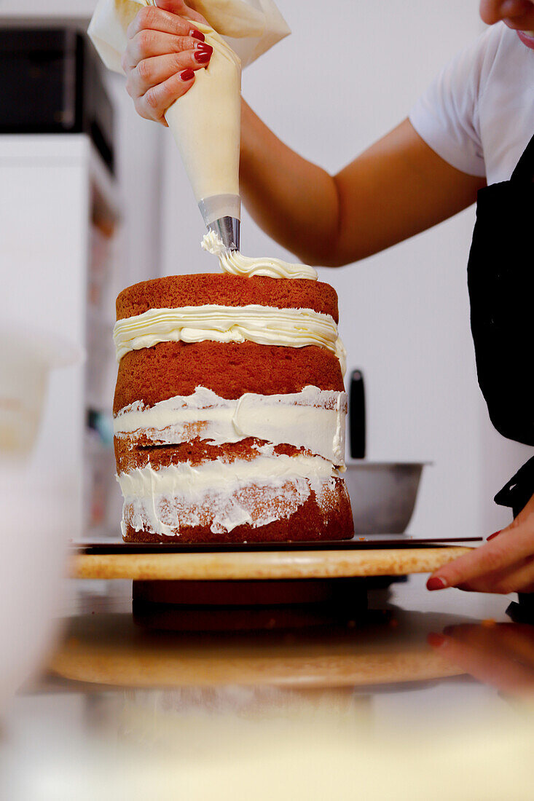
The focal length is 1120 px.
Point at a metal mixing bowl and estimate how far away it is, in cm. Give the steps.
Location: (382, 495)
Edges: (368, 534), (393, 462)
Span in the image = sqrt((393 - 368)^2 + (534 - 462)^2) = 76 px
True span ≈ 7.7 cm
Depth = focal length * true span / span in the image = 1120 * 7.7 / 76 = 113.5 cm
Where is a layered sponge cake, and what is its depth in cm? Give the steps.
Location: (229, 411)
Edges: (210, 274), (246, 541)
Span in the image = sqrt((246 - 210)^2 + (541 - 274)^2) = 269 px
True span ≈ 21.7 cm
Depth = focal length * true span / span in the image = 1120 * 21.7 / 269 = 90.3 cm
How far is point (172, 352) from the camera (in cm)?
90.4
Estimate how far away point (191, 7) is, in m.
0.934
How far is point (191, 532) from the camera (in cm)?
88.0
